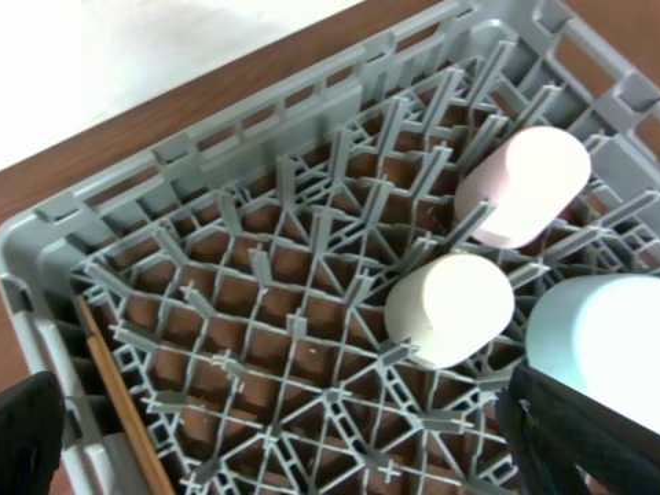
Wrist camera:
| the pink cup at pixel <531, 178> along-axis distance ahead of gripper | 9 inches |
| distance, fingertips to the grey rack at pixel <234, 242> | 12 inches |
| forward gripper travel left to the white cup at pixel <448, 308> | 6 inches |
